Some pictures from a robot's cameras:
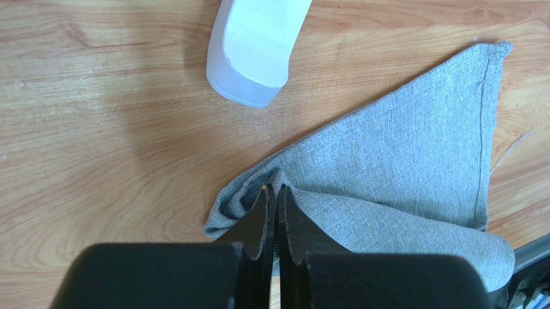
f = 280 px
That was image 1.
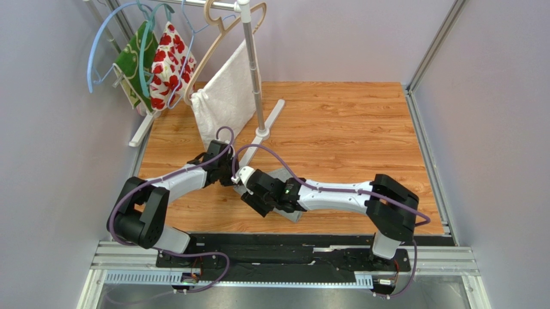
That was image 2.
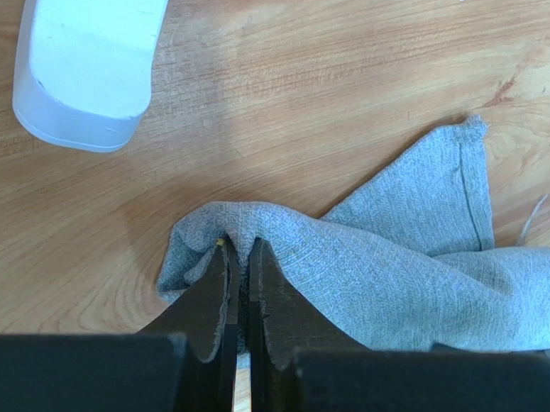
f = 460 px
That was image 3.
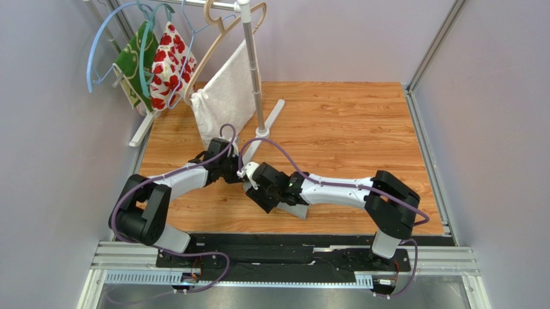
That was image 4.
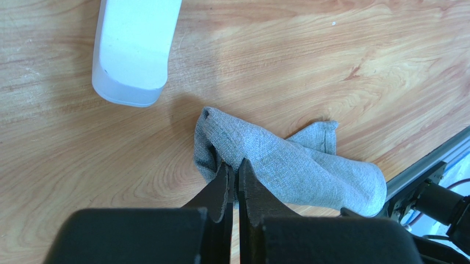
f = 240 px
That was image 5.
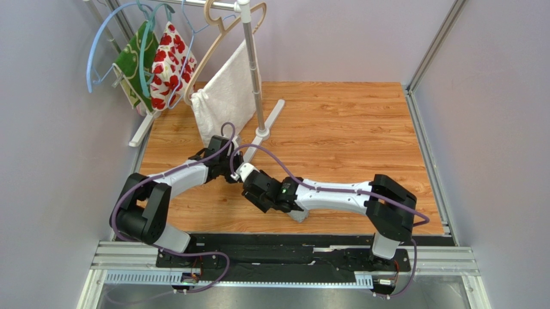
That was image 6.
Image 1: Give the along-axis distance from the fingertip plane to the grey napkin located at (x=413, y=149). 49mm
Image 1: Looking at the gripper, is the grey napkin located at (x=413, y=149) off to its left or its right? Right
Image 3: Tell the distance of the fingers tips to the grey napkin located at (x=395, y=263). 70mm
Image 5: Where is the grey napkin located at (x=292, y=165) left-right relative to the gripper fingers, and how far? 41mm to the right
